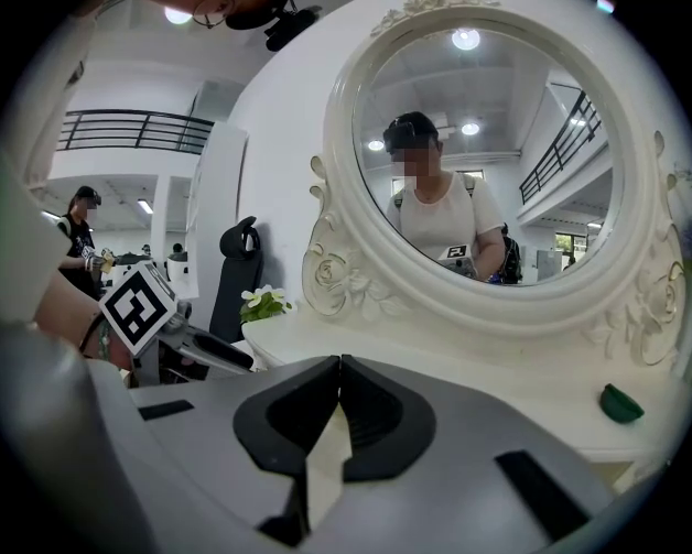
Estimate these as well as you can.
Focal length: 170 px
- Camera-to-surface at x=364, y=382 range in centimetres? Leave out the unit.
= 7.9
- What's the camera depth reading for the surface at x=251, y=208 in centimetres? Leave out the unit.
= 76.5
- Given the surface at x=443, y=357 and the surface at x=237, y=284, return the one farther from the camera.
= surface at x=237, y=284
